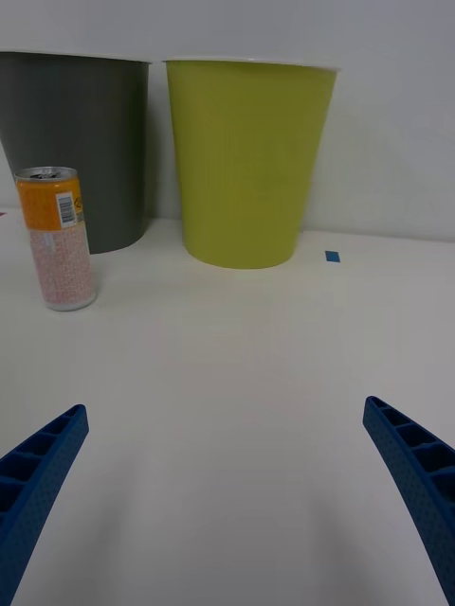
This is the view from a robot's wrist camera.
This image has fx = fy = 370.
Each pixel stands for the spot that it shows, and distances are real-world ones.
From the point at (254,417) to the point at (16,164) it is 412 millimeters.
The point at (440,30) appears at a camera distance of 472 millimeters.
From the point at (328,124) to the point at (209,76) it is 252 millimeters.
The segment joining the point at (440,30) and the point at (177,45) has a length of 344 millimeters.
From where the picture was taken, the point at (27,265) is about 470 millimeters away.
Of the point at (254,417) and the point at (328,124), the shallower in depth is the point at (254,417).
